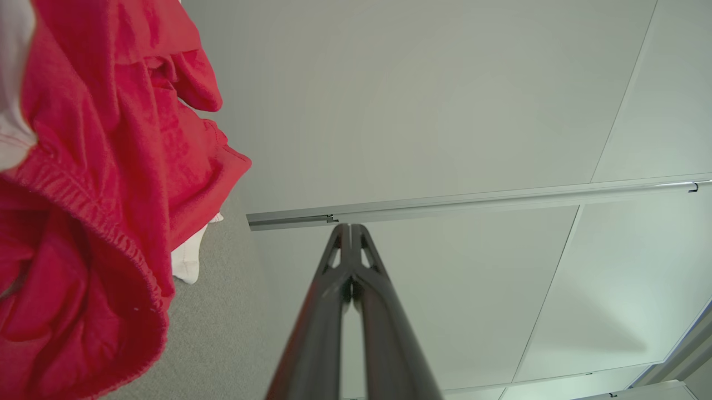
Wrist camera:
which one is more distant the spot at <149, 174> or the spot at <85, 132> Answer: The spot at <149, 174>.
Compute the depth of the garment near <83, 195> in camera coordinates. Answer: That's 4.6 inches.
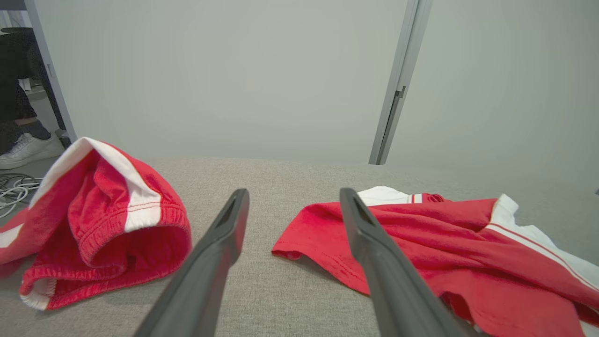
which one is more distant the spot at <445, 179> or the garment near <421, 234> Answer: The spot at <445, 179>.
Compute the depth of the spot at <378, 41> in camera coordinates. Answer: That's 24.4 inches.
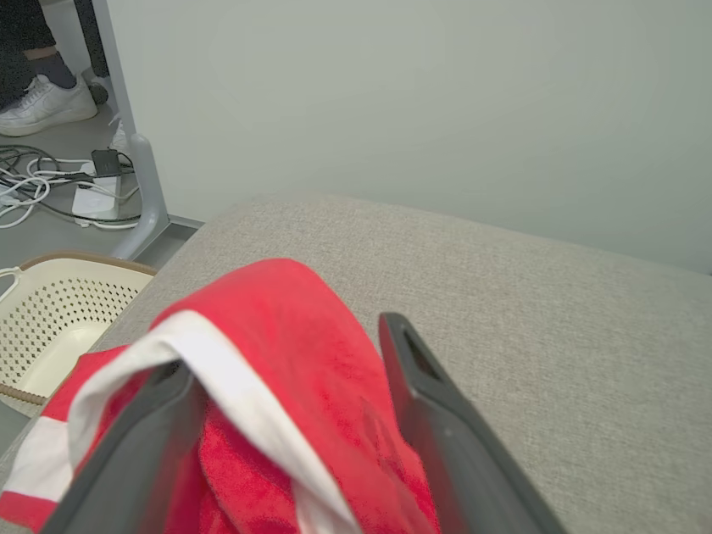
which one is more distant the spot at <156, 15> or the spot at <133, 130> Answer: The spot at <133, 130>.
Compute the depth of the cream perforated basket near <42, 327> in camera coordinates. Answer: That's 22.9 inches.
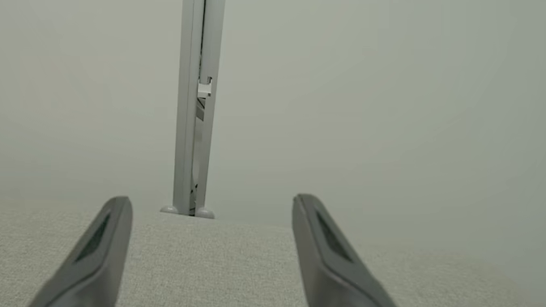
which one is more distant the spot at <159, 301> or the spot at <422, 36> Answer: The spot at <422, 36>.
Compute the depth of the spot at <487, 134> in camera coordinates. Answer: That's 29.9 inches.
